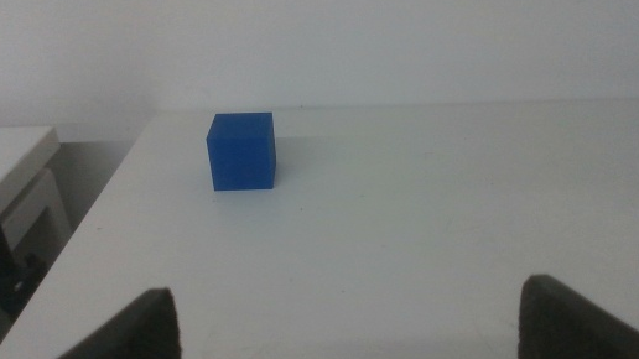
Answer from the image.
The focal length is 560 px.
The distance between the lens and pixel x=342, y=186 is 0.50 metres.
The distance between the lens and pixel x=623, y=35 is 0.60 metres.
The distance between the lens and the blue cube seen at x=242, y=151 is 0.48 metres.
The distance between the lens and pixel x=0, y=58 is 0.65 metres.
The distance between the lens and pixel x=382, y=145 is 0.56 metres.
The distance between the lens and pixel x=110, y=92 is 0.66 metres.
